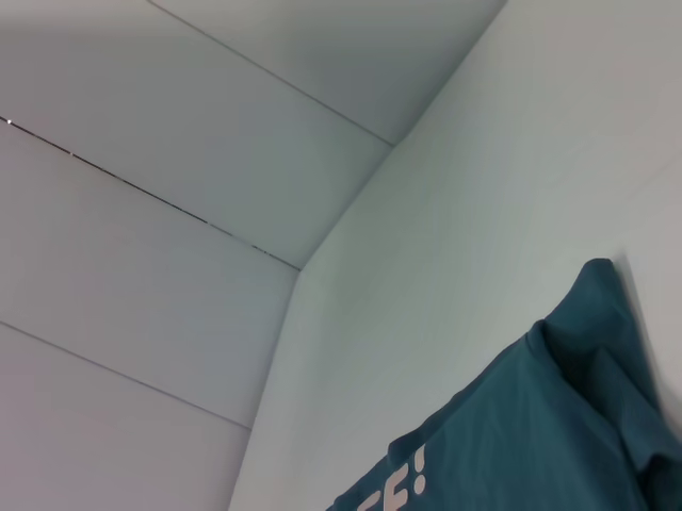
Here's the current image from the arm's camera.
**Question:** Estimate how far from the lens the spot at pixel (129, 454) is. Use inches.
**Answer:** Around 39.0 in

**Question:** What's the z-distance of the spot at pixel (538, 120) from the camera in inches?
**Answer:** Around 24.8 in

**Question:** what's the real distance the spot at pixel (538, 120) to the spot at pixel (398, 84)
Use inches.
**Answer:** Around 17.5 in

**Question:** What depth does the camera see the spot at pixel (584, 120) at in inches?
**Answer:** Around 21.5 in

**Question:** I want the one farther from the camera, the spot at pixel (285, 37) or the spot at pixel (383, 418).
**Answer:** The spot at pixel (285, 37)

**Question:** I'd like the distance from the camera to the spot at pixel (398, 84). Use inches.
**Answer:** Around 40.7 in

